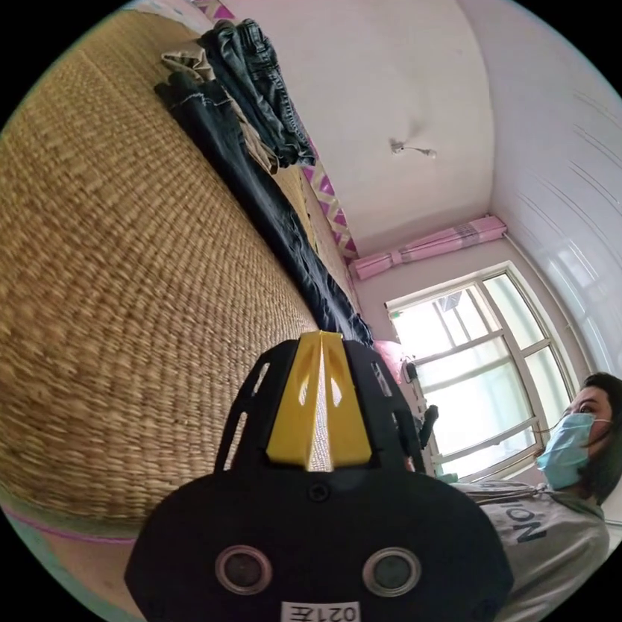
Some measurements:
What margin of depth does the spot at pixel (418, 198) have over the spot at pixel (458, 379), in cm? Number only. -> 34
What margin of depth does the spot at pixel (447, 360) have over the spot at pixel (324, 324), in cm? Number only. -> 136
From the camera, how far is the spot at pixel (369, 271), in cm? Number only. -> 241
